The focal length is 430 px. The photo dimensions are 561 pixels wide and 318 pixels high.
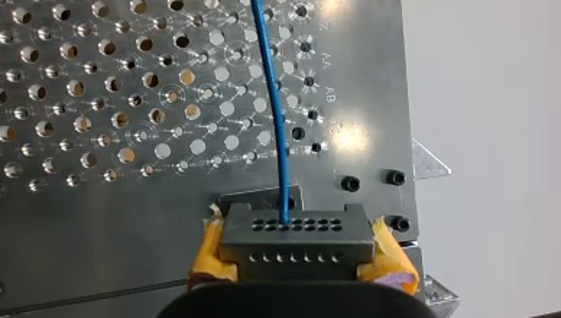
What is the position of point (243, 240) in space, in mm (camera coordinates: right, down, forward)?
(-10, 21, 112)

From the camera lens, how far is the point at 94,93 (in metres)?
0.245

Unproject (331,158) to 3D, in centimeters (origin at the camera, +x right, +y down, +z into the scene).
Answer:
(3.2, 0.0, 26.9)

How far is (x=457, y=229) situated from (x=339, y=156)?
4.58 inches

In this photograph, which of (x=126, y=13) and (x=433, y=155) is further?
(x=433, y=155)

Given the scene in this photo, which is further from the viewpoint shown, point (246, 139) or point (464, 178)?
point (464, 178)

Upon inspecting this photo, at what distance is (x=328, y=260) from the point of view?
112 millimetres

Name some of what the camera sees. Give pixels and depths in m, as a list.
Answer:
- grey connector (298, 236): 0.113 m

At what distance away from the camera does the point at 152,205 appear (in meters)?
0.255

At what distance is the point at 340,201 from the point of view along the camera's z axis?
10.70 inches

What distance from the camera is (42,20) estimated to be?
0.239 meters

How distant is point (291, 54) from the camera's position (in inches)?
10.22

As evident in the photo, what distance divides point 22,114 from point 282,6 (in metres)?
0.156

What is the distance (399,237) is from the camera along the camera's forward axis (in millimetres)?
277

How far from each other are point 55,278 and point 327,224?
7.85 inches

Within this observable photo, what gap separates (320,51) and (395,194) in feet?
0.332

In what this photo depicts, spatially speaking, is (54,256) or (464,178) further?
(464,178)

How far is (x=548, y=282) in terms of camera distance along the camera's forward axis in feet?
1.121
